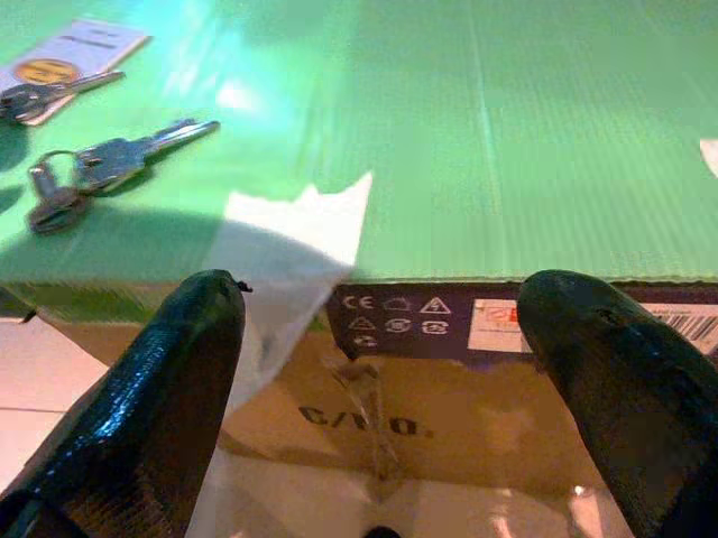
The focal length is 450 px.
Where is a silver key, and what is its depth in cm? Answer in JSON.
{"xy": [106, 165], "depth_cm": 15.4}
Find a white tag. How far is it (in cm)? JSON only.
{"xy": [88, 47], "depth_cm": 21.9}
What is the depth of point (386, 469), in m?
0.564
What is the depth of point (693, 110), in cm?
14.5
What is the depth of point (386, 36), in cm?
19.2
